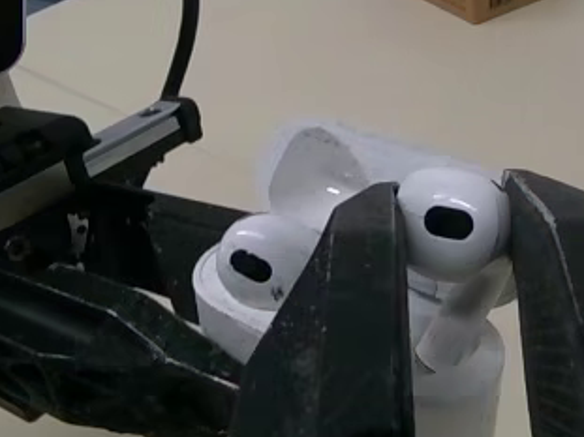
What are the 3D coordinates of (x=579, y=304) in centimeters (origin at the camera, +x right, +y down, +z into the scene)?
(2.6, 0.8, 6.6)

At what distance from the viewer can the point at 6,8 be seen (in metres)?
0.157

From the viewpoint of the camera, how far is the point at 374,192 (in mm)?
95

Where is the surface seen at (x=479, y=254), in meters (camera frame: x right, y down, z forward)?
(0.024, 0.005, 0.092)

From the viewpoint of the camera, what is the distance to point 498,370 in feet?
0.354

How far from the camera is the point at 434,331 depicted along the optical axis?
0.103 m

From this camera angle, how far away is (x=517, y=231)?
0.289 feet

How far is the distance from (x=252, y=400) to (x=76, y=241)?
121 mm

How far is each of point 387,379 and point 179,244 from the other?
0.103 meters

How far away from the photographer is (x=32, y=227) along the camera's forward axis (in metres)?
0.165

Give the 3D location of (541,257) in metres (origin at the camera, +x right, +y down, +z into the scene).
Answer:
(0.027, 0.004, 0.077)

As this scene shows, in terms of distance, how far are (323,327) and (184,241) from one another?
0.308ft

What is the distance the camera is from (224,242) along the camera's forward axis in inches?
4.53

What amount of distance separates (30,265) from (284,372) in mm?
107

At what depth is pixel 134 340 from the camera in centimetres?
12.3

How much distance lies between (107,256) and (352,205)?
0.103 metres

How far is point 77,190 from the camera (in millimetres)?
173

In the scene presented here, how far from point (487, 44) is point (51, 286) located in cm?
47.0
